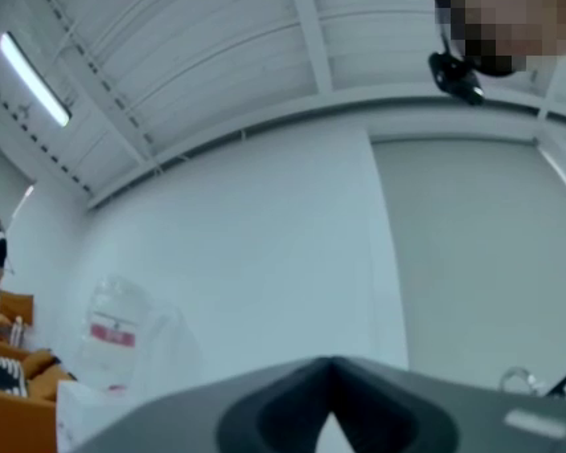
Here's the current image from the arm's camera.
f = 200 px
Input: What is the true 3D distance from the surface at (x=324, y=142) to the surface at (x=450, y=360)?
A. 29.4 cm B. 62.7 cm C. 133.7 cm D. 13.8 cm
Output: C. 133.7 cm
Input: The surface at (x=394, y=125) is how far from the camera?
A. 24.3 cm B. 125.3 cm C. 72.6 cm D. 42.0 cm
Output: B. 125.3 cm
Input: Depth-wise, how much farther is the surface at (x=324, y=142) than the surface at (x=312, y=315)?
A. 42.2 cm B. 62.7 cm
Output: B. 62.7 cm
